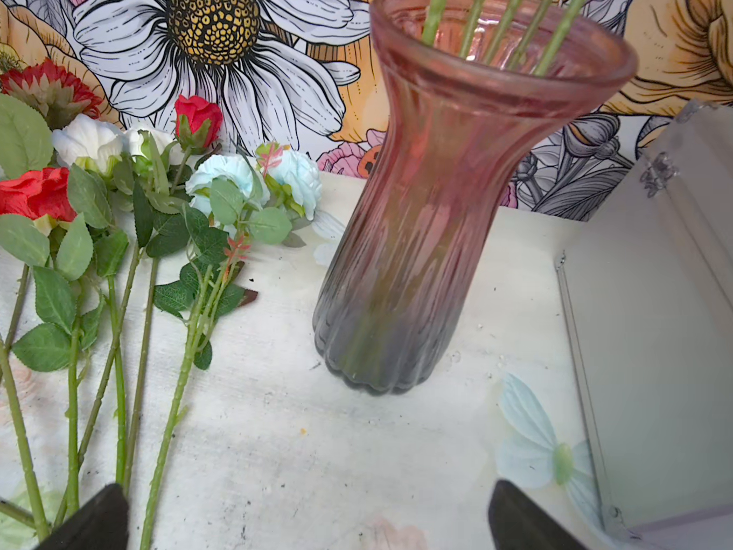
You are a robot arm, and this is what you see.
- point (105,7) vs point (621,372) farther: Point (105,7)
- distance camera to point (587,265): 0.375 m
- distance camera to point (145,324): 0.271 m
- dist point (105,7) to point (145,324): 0.341 m
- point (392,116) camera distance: 0.164 m
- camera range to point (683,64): 0.407 m
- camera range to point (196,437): 0.230 m
